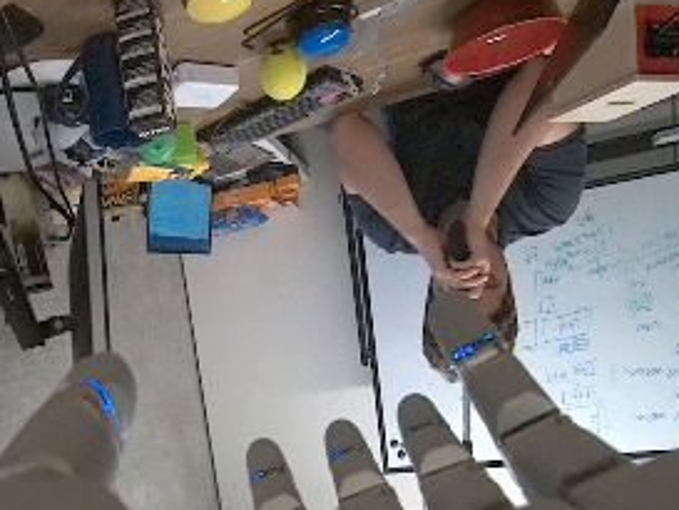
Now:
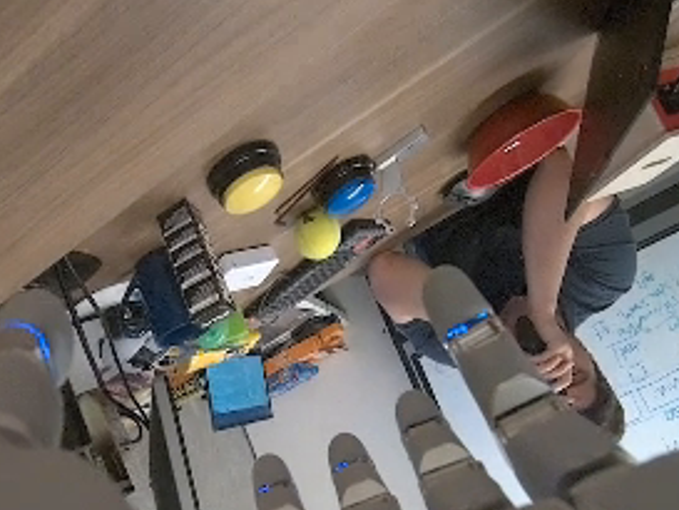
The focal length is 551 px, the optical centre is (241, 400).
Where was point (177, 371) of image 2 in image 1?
[116, 178]
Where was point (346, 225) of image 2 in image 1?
[316, 70]
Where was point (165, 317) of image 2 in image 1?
[103, 112]
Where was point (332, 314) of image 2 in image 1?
[292, 165]
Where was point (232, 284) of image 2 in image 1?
[183, 99]
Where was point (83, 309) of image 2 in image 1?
[17, 78]
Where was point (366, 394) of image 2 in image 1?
[310, 256]
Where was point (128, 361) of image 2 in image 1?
[63, 151]
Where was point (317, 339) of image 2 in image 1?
[271, 186]
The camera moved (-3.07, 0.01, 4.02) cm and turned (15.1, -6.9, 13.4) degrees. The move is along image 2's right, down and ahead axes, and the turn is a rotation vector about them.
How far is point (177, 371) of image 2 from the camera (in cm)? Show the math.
In image 1: (116, 178)
Lens distortion: small, but non-square pixels can throw off triangulation
Estimated depth ≈ 111.3 cm
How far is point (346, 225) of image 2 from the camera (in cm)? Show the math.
In image 1: (316, 70)
Lens distortion: small, but non-square pixels can throw off triangulation
Estimated depth ≈ 91.3 cm
